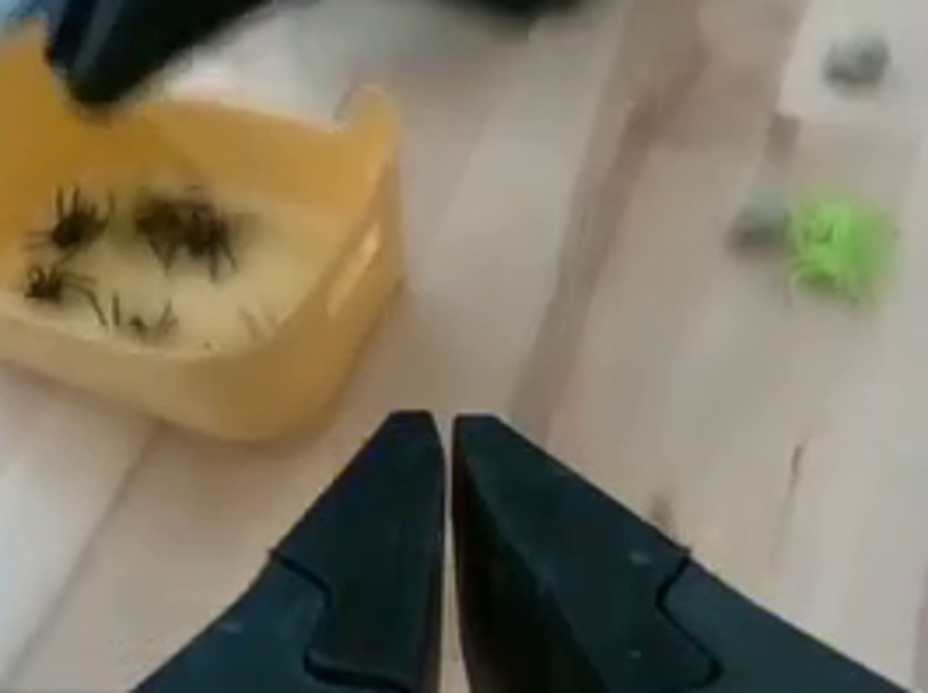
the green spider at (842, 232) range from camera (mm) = 324
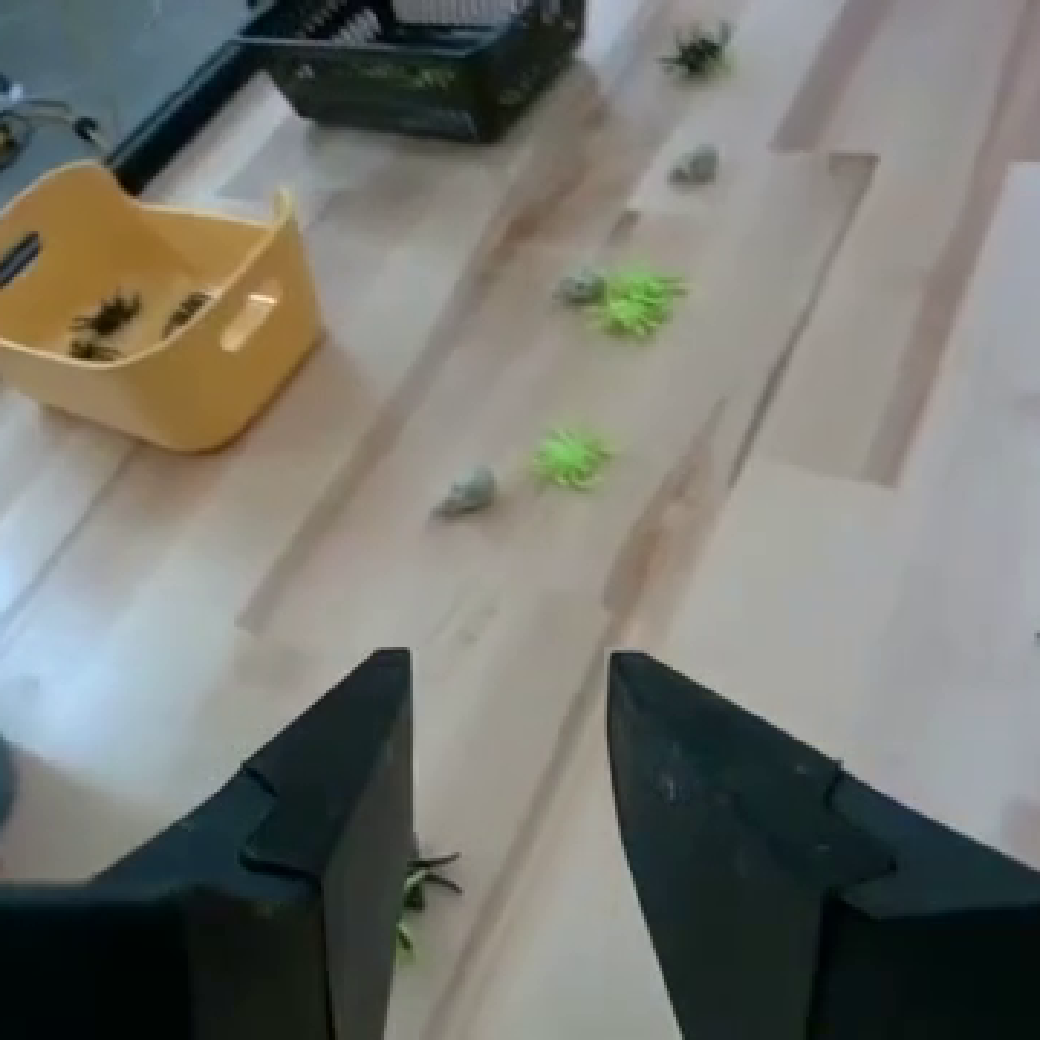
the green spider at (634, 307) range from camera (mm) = 336
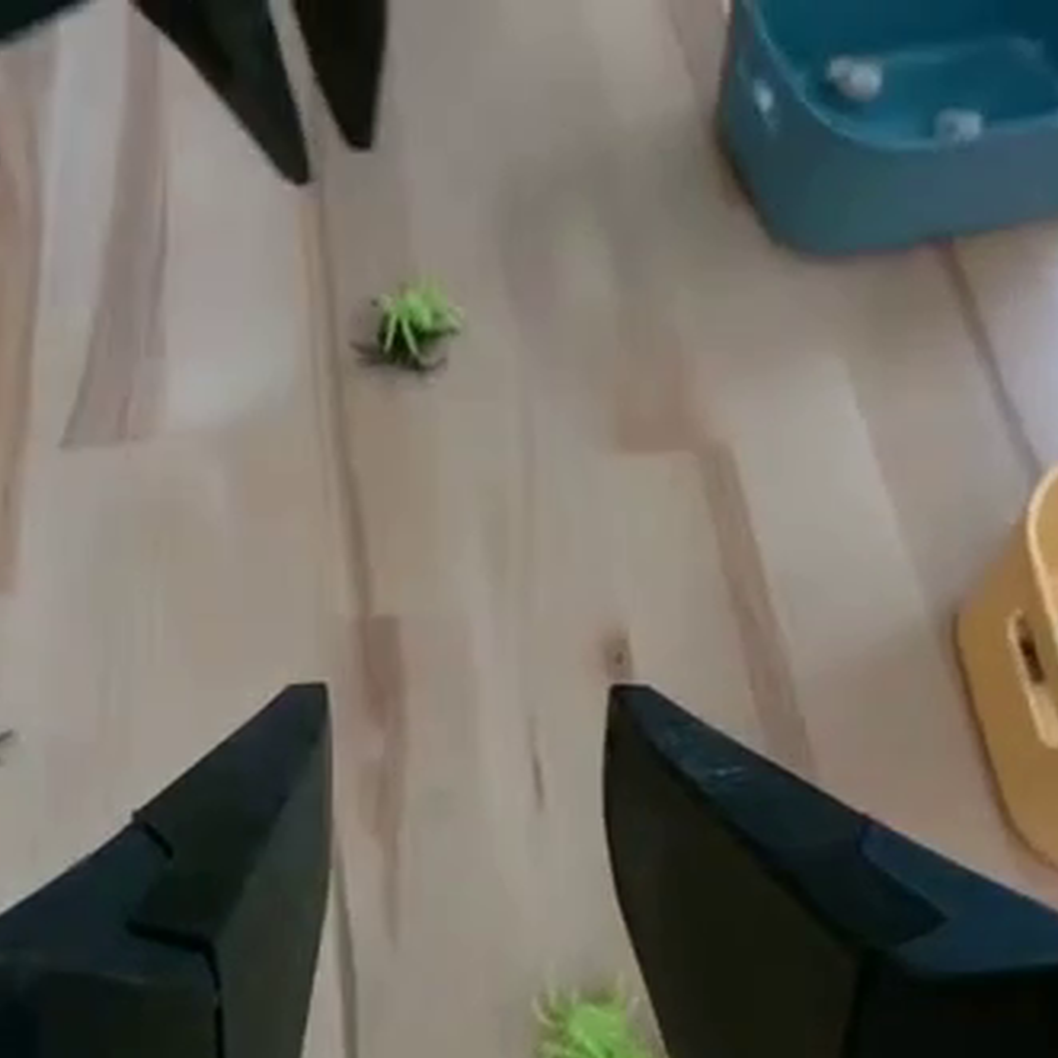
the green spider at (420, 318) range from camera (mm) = 336
